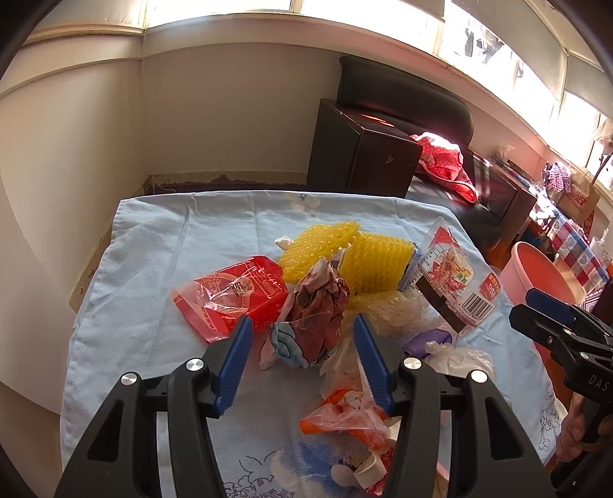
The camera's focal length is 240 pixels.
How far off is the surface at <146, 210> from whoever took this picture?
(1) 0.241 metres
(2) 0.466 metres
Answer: (1) 0.241 metres
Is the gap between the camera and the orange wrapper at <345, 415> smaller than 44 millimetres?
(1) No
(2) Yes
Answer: (1) No
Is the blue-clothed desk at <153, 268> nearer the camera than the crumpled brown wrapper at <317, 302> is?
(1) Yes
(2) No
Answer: (2) No
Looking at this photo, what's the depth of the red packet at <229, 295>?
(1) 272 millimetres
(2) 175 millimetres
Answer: (2) 175 millimetres
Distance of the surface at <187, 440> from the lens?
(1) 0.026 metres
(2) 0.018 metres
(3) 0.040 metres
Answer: (3) 0.040 metres
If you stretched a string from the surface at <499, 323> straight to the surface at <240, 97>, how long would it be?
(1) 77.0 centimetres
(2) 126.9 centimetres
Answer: (2) 126.9 centimetres
